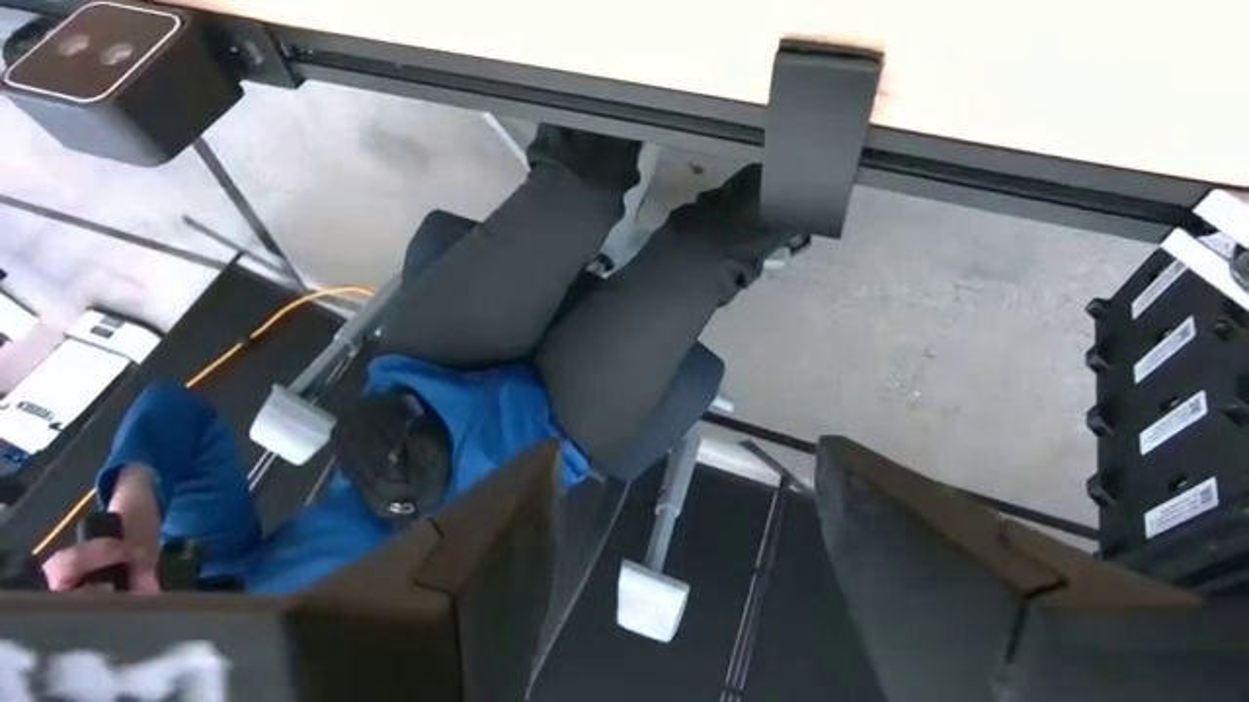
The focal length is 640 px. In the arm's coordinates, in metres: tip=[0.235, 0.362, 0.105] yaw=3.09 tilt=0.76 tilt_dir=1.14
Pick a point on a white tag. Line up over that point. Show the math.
White tag: pixel (1191, 410)
Where the gripper would land: (804, 105)
Gap right in the image ≈ 0.172 m
Gap up in the image ≈ -0.114 m
Image right, in the arm's axes = (cos(yaw), sin(yaw)) = (cos(3.09), sin(3.09)) = (-0.999, 0.052)
Image up, in the arm's axes = (-sin(yaw), cos(yaw)) = (-0.052, -0.999)
Move = gap right · image right + gap up · image up = 0.172 · (-0.999, 0.052) + (-0.114) · (-0.052, -0.999) = (-0.166, 0.123) m
Target = tip + move = (0.235, 0.362) + (-0.166, 0.123) = (0.069, 0.485) m
Length of the move = √((-0.166)² + 0.123²) = 0.207 m
Lined up already (within 0.02 m)? 0.207 ≥ 0.02, so no
